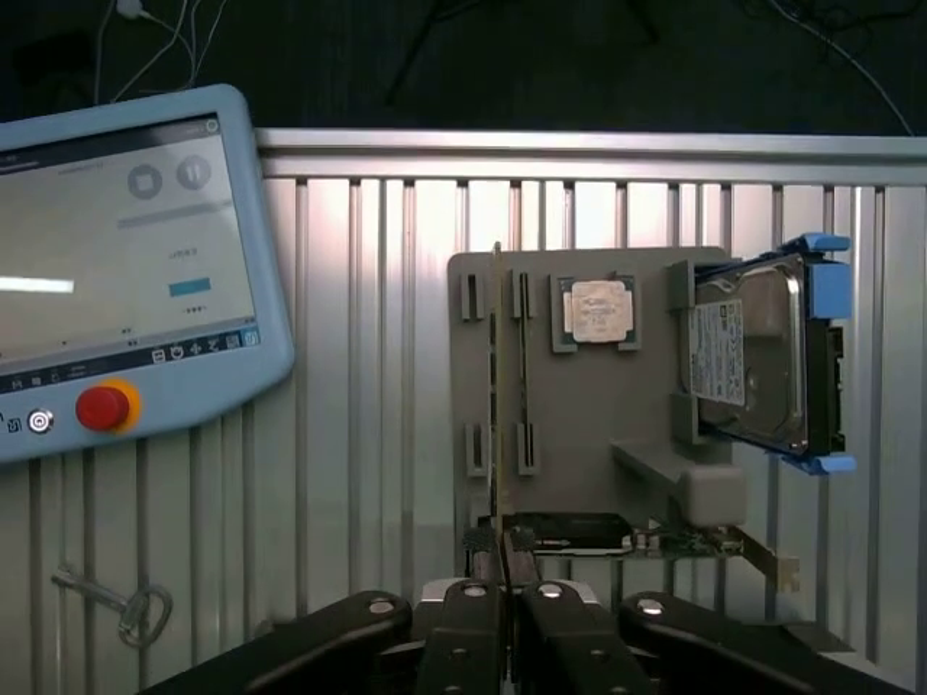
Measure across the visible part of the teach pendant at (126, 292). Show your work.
Real size ≈ 22.7 cm
Edge pixels: (93, 107), (151, 433)
Size in pixels = √((151 − 93)² + (433 − 107)²) = 331 px
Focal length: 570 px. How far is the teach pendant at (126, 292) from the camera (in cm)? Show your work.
Distance from the camera = focal length × real size / size in pixels = 570 × 22.7 / 331 = 39.1 cm
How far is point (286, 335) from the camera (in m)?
0.390
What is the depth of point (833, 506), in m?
0.433
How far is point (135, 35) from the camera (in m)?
1.253
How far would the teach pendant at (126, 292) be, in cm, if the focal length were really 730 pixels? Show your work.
Distance from the camera = focal length × real size / size in pixels = 730 × 22.7 / 331 = 50.1 cm
